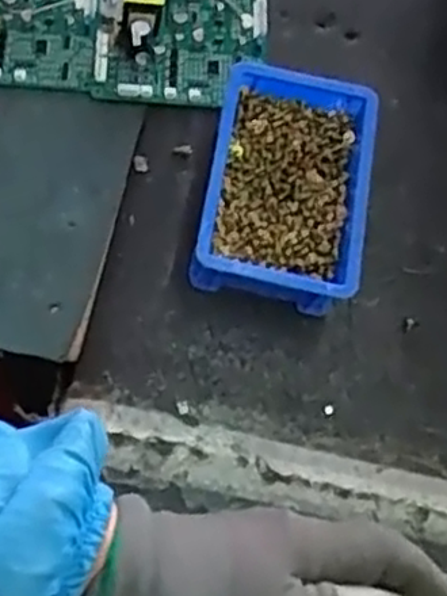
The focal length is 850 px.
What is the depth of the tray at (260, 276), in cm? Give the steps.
Opposite edges: (316, 76), (269, 298)
Physical span ≈ 15.0 cm
Span in the image = √((316 − 269)² + (298 − 76)²) = 227 px
Distance from the camera = focal length × physical span ÷ span in the image = 850 × 15.0 ÷ 227 = 56.2 cm
